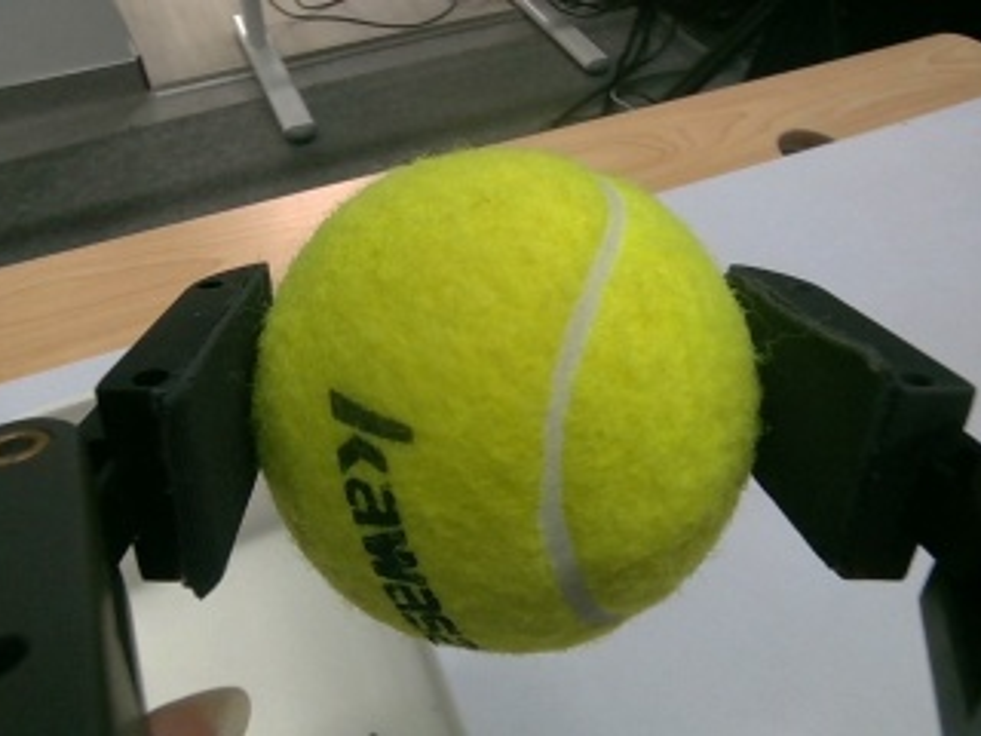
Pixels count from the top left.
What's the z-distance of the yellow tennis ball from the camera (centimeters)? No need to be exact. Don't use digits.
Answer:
Seven centimetres
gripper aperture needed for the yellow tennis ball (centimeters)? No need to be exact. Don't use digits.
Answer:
Six centimetres
